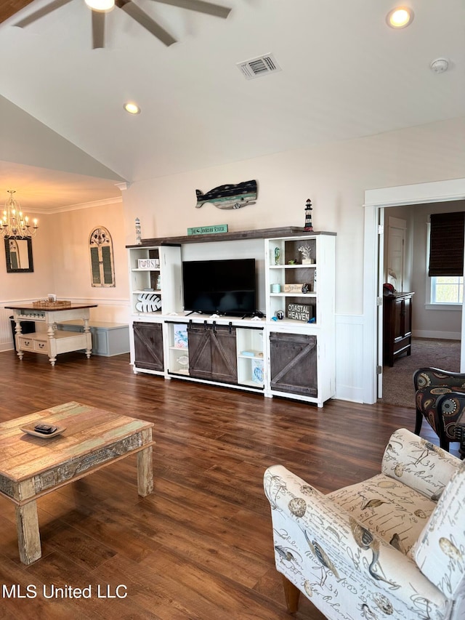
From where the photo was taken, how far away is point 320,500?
1585 mm

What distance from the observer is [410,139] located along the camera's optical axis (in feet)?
13.0

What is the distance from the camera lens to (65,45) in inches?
153

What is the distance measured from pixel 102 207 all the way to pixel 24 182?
1990 mm

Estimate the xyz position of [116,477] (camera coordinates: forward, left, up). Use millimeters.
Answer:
(3072, 832, -1205)

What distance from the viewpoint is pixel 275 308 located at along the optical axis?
4.81 metres

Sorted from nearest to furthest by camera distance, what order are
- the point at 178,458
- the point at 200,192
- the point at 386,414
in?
the point at 178,458 → the point at 386,414 → the point at 200,192

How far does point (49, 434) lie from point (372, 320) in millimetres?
3173

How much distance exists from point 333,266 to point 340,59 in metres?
1.90

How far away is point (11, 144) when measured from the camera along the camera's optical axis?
494 cm

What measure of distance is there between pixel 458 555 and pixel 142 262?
5180 millimetres

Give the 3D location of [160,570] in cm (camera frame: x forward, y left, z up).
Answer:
(212, 36, -129)

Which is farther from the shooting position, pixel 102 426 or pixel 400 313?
pixel 400 313

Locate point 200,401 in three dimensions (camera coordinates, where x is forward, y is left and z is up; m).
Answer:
(4.71, 0.36, -1.01)

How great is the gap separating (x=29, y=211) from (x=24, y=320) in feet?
8.43

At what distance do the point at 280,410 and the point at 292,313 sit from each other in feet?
3.50

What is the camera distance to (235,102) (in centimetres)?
423

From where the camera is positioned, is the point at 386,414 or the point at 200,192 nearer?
the point at 386,414

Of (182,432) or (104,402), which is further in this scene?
(104,402)

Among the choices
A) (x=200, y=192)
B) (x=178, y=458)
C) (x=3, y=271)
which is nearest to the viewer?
(x=178, y=458)

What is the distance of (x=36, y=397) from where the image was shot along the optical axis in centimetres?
499

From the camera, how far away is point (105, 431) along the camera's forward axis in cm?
265

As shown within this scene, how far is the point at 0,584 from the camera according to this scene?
81.1 inches
